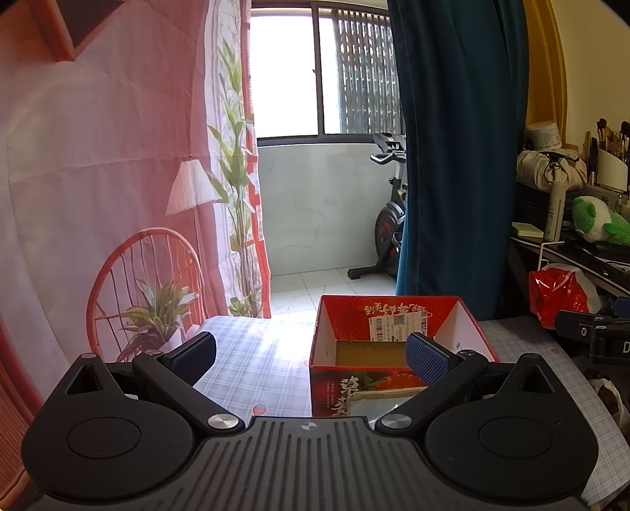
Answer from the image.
Operator: What distance is there between the desk located at column 252, row 370 and point column 184, row 199? (in millimeters)
Robot: about 426 mm
Operator: Give me the range from the camera to point column 335, row 399. (in millimeters)
Robot: about 428 mm
Operator: Let me know the depth of the desk located at column 252, row 370. (in millimeters)
Robot: about 583 mm
Operator: I'm trying to figure out if point column 371, row 197 or point column 201, row 215 is closer to the camera. Which?
Robot: point column 201, row 215
